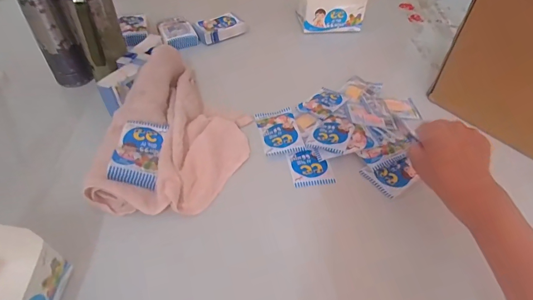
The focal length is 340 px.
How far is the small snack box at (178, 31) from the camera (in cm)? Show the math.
Opposite edges: (159, 33), (196, 33)
Real size ≈ 8.2 cm
Size in pixels = 196 − 159 = 37 px
Distance from the camera = focal length × real size / size in pixels = 340 × 8.2 / 37 = 75.4 cm
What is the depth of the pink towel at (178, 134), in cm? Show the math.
Opposite edges: (178, 52), (90, 202)
Real size ≈ 27.0 cm
Size in pixels = √((178 − 90)² + (202 − 52)²) = 174 px
Distance from the camera = focal length × real size / size in pixels = 340 × 27.0 / 174 = 52.8 cm
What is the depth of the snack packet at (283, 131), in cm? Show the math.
Opposite edges: (273, 112), (286, 152)
Real size ≈ 7.0 cm
Size in pixels = √((286 − 273)² + (152 − 112)²) = 42 px
Distance from the camera = focal length × real size / size in pixels = 340 × 7.0 / 42 = 56.7 cm
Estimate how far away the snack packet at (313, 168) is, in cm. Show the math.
Opposite edges: (290, 171), (329, 163)
Real size ≈ 6.1 cm
Size in pixels = √((329 − 290)² + (171 − 163)²) = 40 px
Distance from the camera = focal length × real size / size in pixels = 340 × 6.1 / 40 = 51.9 cm
